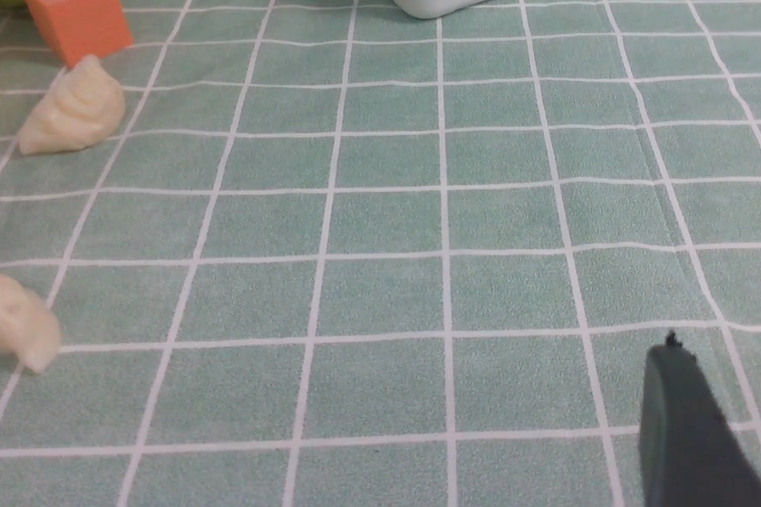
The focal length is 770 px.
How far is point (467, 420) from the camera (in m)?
0.25
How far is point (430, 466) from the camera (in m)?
0.23
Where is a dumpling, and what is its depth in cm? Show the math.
Pixel: (74, 119)
Endpoints: (38, 153), (113, 78)
Size in pixels = sqrt((113 - 38)^2 + (153 - 78)^2) = 106 px
True size ≈ 4.7 cm
Depth = focal length * true size / size in pixels = 770 * 4.7 / 106 = 34.1 cm
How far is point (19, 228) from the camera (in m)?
0.31
